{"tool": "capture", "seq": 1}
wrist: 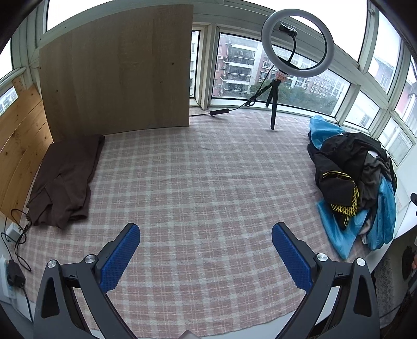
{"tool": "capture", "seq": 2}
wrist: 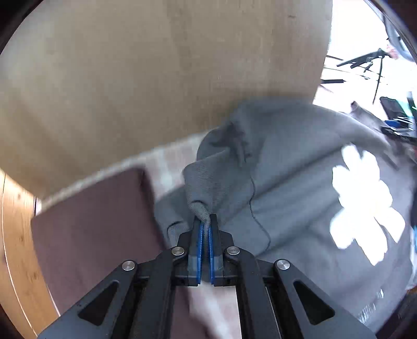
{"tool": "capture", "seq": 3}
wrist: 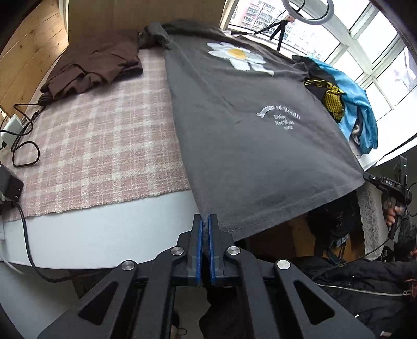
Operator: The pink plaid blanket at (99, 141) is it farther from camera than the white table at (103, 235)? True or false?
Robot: True
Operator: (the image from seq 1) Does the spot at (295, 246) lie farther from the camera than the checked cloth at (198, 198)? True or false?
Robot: False
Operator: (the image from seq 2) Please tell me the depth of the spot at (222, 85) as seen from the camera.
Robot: ~0.169 m
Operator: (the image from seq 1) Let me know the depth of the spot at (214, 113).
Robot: ~0.555 m
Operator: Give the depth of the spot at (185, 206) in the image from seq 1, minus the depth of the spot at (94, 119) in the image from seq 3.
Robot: 0.132 m
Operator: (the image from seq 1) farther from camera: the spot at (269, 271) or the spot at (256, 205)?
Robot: The spot at (256, 205)
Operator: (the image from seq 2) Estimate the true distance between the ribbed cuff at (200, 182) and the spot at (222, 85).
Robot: ~0.118 m
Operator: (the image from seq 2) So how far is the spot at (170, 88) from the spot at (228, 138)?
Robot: ~0.090 m
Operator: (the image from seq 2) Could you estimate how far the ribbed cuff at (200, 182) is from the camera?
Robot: ~0.144 m
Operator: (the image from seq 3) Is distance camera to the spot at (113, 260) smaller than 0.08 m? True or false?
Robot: False
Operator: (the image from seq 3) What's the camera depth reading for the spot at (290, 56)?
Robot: ~0.557 m
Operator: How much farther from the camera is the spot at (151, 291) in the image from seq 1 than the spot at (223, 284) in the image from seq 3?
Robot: 0.152 m
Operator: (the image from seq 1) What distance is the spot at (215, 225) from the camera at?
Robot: ~0.310 m
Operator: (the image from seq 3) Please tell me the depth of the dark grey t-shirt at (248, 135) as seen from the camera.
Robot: ~0.224 m
